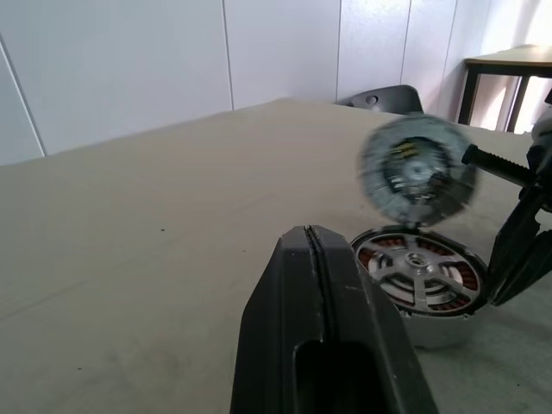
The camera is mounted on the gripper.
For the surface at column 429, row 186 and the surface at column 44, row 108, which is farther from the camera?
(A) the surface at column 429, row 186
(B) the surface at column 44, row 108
B
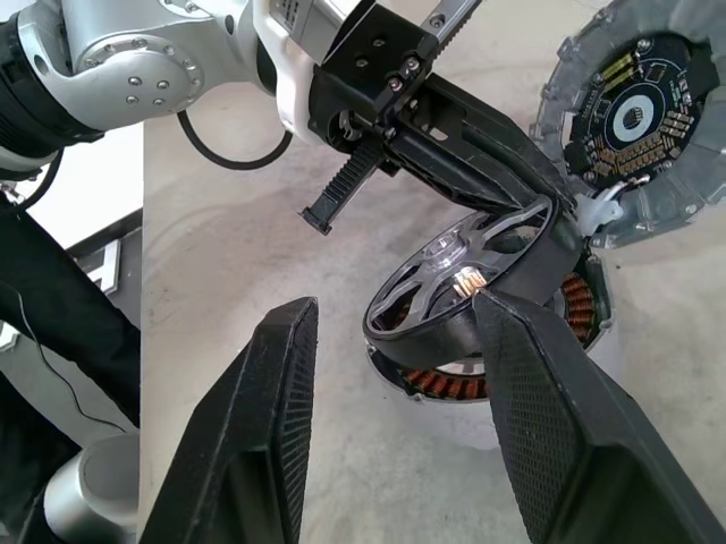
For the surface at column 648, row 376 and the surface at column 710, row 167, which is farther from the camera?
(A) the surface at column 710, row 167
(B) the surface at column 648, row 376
B
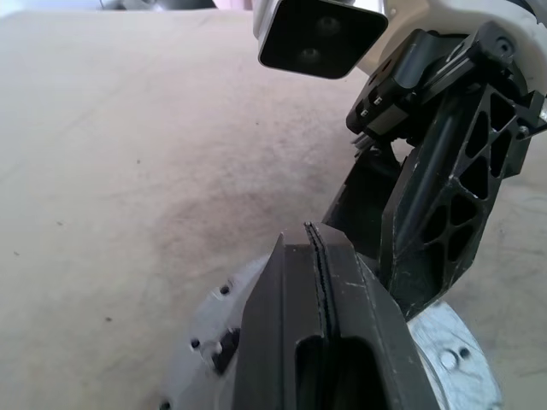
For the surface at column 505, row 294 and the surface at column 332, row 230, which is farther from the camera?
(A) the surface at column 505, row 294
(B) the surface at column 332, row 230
A
